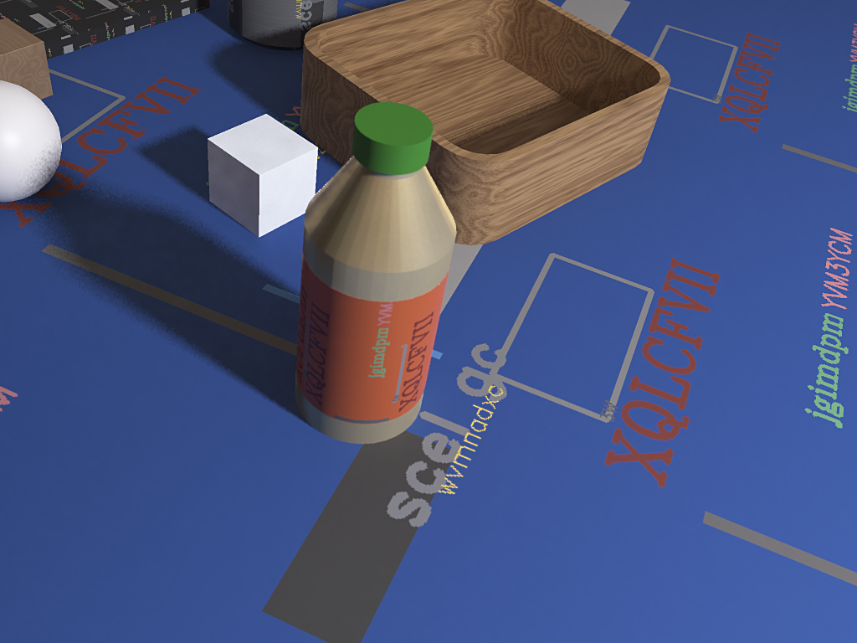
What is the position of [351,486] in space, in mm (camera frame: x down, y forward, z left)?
(75, 406, 35)

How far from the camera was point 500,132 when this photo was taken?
633mm

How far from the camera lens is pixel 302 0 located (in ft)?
2.129

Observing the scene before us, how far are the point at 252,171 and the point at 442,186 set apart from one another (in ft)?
0.357

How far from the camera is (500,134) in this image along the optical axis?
0.631m

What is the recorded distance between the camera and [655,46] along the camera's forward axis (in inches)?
30.44

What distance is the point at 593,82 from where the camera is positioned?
65.5cm

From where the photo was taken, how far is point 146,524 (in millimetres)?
378

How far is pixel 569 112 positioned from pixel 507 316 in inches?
9.14

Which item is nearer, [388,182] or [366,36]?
[388,182]

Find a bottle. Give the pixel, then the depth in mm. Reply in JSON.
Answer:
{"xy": [372, 281], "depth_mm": 352}

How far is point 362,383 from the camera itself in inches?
15.50

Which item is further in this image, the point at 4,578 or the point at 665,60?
the point at 665,60

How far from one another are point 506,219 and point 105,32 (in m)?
0.335

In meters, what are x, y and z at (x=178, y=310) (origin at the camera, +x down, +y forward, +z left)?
(-0.006, 0.470, 0.131)

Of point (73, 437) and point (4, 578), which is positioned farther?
point (73, 437)

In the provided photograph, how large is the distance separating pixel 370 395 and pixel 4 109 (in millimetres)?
254

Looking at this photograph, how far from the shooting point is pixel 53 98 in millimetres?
591
